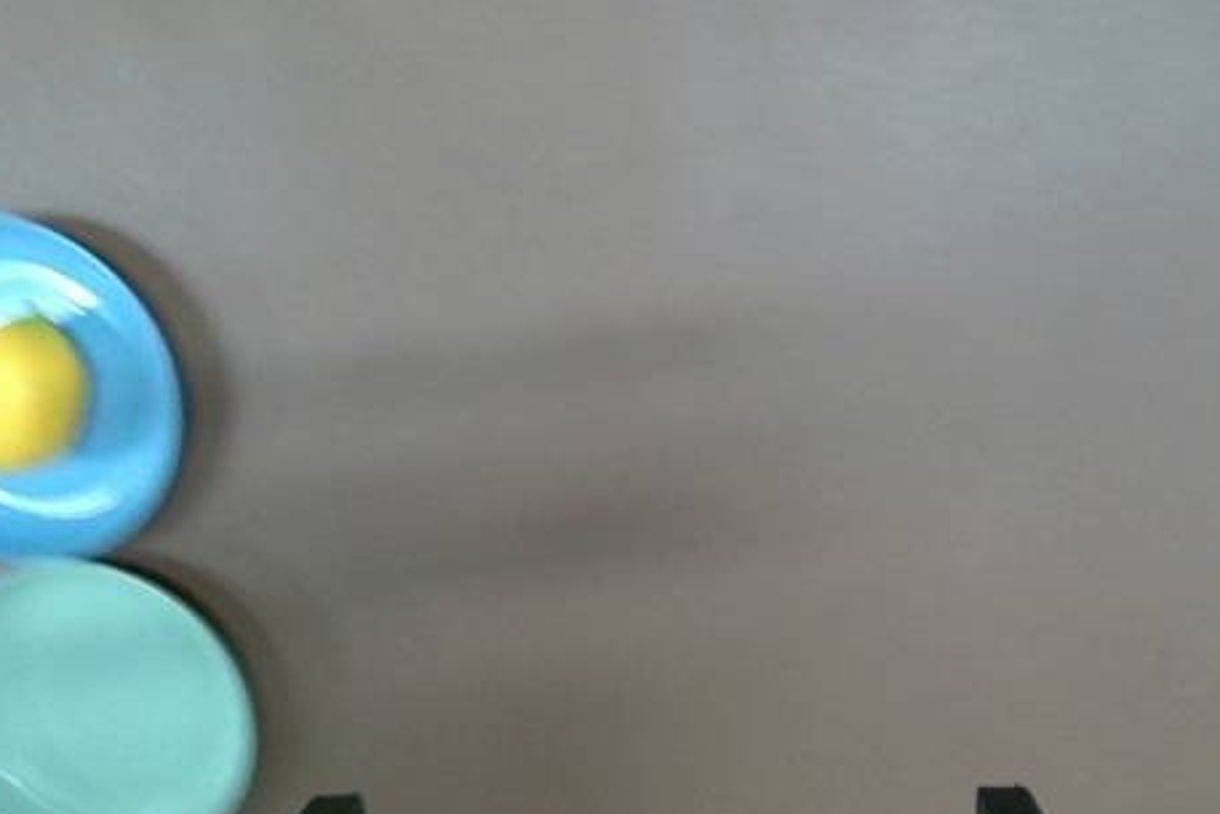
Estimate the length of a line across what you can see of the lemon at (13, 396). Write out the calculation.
Actual size ≈ 7.7 cm
Edge pixels: (13, 324), (13, 468)
Apparent size = 468 - 324 = 144 px
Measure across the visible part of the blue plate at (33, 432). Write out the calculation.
Actual size ≈ 19.4 cm
Edge pixels: (33, 222), (33, 556)
Apparent size = 556 - 222 = 334 px
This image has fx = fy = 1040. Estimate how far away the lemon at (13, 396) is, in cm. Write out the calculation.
Distance from the camera = focal length × actual size / apparent size = 1040 × 7.7 / 144 = 55.6 cm
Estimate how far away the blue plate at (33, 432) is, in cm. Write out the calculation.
Distance from the camera = focal length × actual size / apparent size = 1040 × 19.4 / 334 = 60.4 cm
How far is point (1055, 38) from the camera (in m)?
0.52
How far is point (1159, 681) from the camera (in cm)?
59.6
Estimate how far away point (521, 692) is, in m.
0.62
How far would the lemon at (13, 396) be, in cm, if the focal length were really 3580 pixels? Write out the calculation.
Distance from the camera = focal length × actual size / apparent size = 3580 × 7.7 / 144 = 191.4 cm
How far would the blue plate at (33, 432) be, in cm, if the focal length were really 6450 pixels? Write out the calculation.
Distance from the camera = focal length × actual size / apparent size = 6450 × 19.4 / 334 = 374.6 cm
